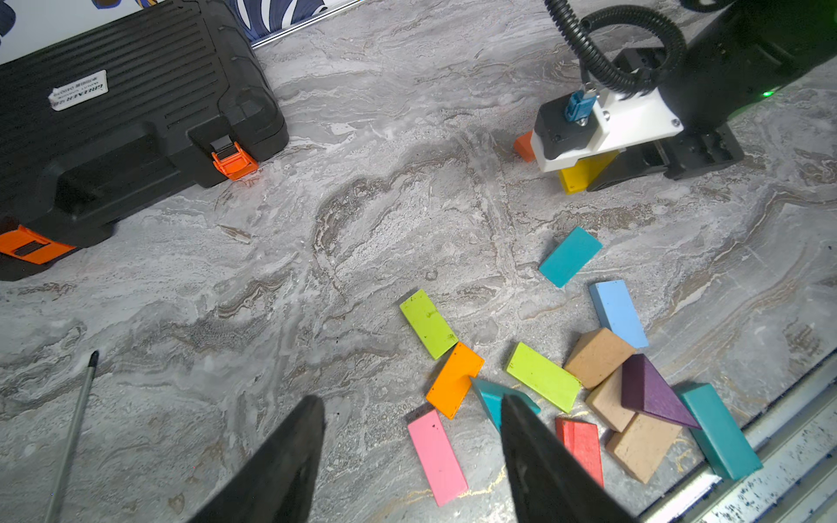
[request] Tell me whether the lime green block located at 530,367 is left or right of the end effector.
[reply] I'm going with right.
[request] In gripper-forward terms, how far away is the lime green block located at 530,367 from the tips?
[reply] Roughly 0.132 m ahead of the tips.
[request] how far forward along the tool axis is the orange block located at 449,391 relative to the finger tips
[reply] 0.120 m ahead.
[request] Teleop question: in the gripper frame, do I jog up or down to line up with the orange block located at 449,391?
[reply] It's down.
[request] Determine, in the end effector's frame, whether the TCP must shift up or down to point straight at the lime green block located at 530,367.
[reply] You'd move down.
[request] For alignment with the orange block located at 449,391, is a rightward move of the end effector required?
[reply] yes
